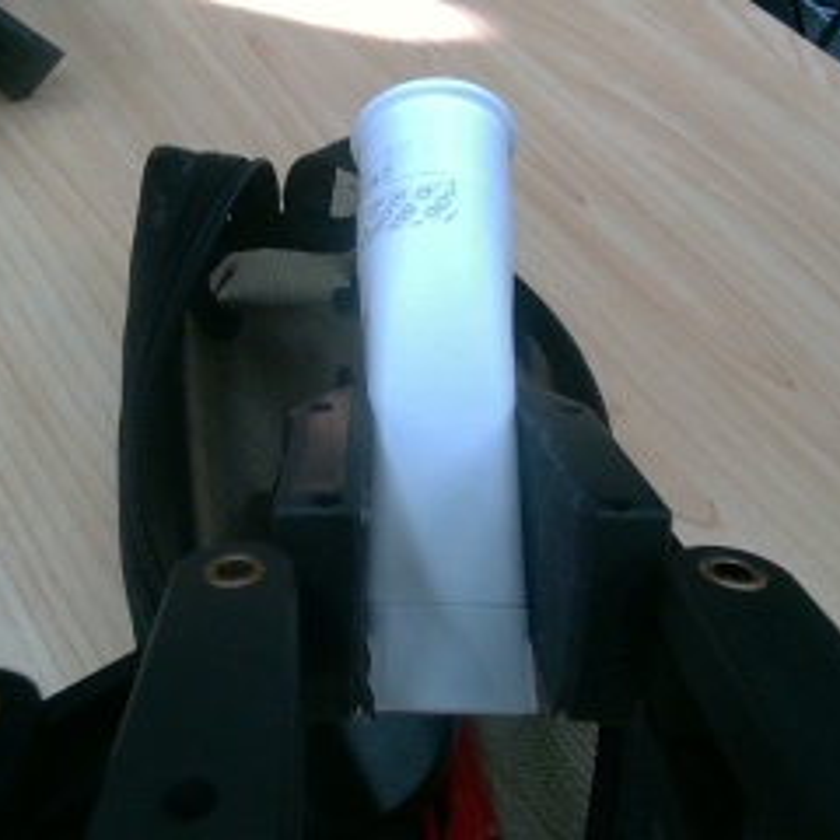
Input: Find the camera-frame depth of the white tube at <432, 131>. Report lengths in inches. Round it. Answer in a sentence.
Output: The distance from the camera to the white tube at <432, 131> is 5 inches.
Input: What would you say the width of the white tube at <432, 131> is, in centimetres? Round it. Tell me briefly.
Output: Edge to edge, the white tube at <432, 131> spans 2 centimetres.
